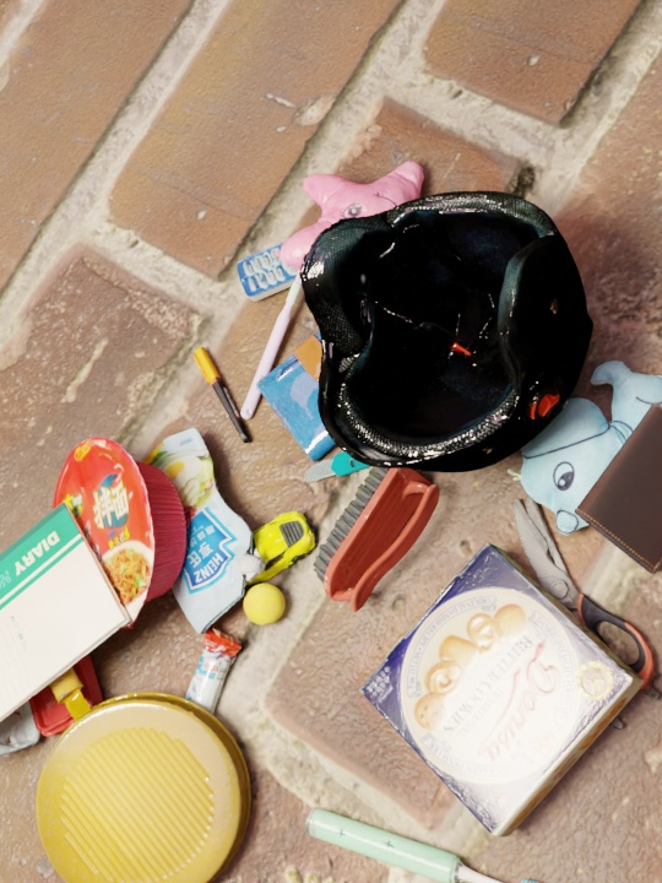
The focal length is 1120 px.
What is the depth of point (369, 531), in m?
1.031
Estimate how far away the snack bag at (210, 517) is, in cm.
112.4
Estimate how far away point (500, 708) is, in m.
0.969
